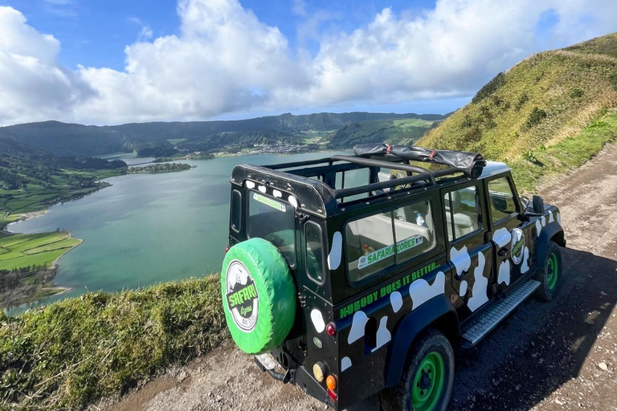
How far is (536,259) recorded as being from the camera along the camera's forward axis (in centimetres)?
509

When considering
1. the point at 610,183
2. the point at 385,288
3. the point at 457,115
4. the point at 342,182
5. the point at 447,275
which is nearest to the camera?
the point at 385,288

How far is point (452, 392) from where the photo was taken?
373cm

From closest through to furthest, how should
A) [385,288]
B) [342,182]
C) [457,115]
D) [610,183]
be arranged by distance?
[385,288] < [342,182] < [610,183] < [457,115]

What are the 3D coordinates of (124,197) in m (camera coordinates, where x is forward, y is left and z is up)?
(57.12, 34.59, 1.43)

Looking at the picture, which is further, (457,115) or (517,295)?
(457,115)

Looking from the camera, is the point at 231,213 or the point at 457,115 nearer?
the point at 231,213

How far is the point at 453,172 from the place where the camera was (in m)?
3.78

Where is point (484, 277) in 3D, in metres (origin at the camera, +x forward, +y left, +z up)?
(4.10, -2.36, -0.97)

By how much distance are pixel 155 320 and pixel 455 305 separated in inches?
163

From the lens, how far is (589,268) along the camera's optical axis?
612cm

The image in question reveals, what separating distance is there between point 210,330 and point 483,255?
4.00 metres

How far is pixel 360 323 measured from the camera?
267 centimetres

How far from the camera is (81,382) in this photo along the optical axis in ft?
12.2

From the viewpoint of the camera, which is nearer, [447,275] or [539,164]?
[447,275]

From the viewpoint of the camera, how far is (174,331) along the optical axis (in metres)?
4.43

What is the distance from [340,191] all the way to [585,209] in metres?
10.2

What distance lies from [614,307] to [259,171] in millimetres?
6140

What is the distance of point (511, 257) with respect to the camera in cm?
453

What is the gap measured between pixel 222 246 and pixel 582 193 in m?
22.8

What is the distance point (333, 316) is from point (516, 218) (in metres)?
3.73

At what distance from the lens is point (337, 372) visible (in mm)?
2574

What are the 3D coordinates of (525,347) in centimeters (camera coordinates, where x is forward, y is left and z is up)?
(432, -308, -201)
